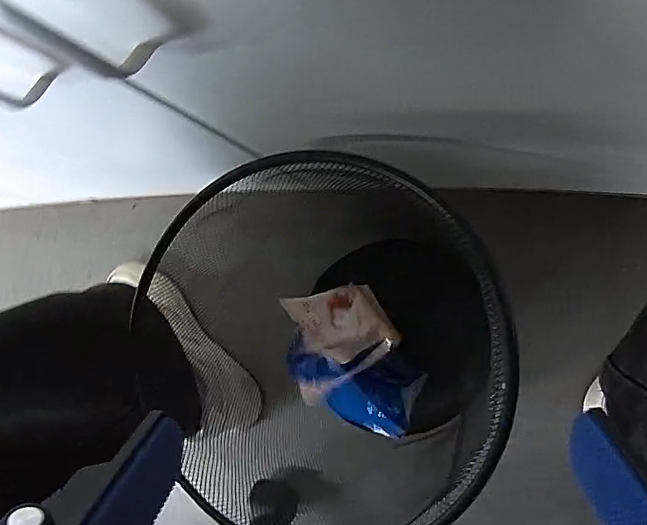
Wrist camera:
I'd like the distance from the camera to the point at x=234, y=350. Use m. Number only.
0.600

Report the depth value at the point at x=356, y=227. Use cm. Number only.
55.9

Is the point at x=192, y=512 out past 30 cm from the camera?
yep

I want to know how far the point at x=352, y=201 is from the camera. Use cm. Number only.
55.9

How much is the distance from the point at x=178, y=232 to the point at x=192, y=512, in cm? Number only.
46.5

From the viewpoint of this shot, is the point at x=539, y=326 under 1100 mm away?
yep

